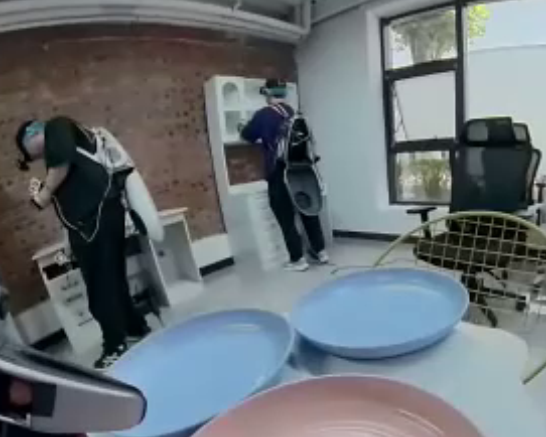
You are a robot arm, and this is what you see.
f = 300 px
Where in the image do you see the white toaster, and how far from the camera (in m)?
I can't spot any white toaster.
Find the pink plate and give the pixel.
(311, 423)
